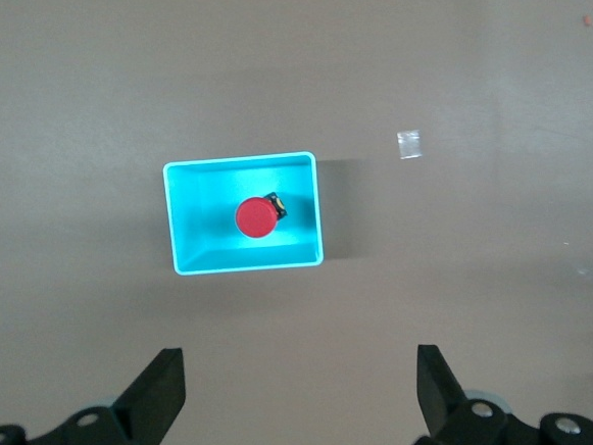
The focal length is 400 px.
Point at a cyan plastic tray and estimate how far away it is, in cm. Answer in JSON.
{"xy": [207, 189], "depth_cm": 44.0}
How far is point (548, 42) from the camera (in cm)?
42.4
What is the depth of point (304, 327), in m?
0.455
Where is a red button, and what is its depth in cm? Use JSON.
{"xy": [257, 212], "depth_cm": 36.6}
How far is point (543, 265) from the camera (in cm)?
44.6
